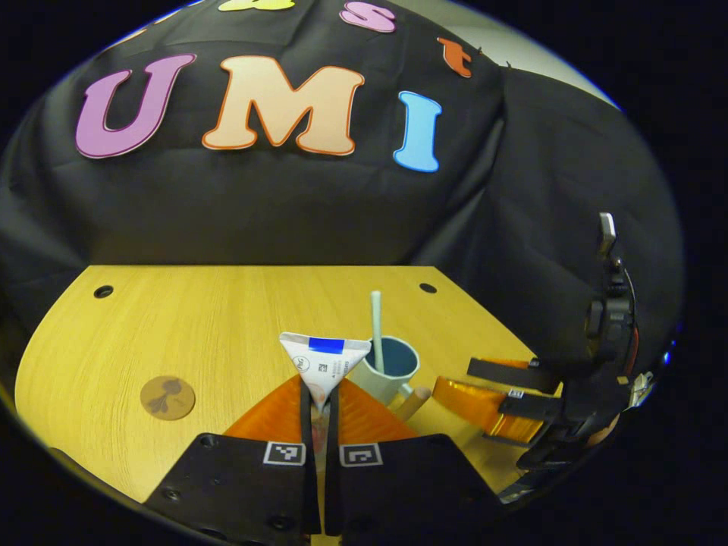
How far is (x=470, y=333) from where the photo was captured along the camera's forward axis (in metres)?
0.55

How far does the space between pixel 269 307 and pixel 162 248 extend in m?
0.33

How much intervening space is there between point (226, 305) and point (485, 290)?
85.9cm

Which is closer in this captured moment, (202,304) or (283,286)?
(202,304)

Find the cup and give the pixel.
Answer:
(390,369)

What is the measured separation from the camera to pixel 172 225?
1.388 feet

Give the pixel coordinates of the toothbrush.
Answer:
[377, 322]

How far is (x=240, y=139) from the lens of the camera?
15.61 inches

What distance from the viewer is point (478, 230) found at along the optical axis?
85.2 centimetres

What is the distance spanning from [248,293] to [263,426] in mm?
455

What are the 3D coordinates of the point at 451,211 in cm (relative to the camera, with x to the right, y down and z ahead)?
(30.7, -23.8, 77.5)

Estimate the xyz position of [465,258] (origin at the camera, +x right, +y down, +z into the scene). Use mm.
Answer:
(400, -66, 895)

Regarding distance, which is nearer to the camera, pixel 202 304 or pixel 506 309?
pixel 202 304

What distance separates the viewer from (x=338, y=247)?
2.207 ft

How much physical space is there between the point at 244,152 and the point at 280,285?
0.36 m

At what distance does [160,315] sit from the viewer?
1.080 feet

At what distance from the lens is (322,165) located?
520 millimetres

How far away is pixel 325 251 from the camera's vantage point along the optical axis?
26.10 inches
